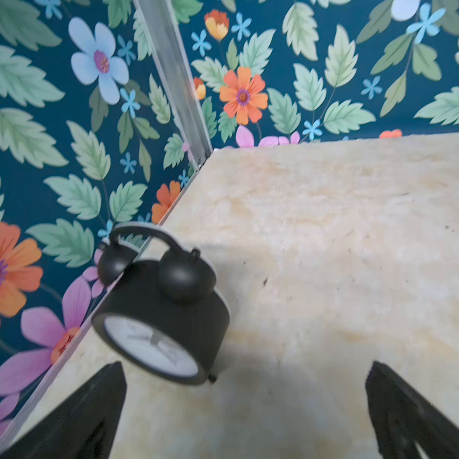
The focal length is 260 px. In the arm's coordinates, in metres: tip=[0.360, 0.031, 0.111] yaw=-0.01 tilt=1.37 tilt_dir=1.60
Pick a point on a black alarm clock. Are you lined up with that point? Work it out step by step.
Black alarm clock: at (164, 318)
Where the gripper would land if lowered straight down: (281, 454)
Gap right in the image ~ -0.055 m
Gap up in the image ~ 0.045 m
Image right, in the arm's axes = (cos(yaw), sin(yaw)) = (cos(-0.01), sin(-0.01)) = (1.000, -0.010)
Image up, in the arm's axes = (-sin(yaw), cos(yaw)) = (0.010, 1.000)
Move = gap right * image right + gap up * image up = -0.055 * (1.000, -0.010) + 0.045 * (0.010, 1.000) = (-0.055, 0.046) m
New position = tip + move = (0.360, 0.031) + (-0.055, 0.046) = (0.305, 0.077) m
Length of the move = sqrt((-0.055)**2 + 0.046**2) = 0.072 m
Lined up (within 0.02 m)? 0.072 >= 0.02, so no
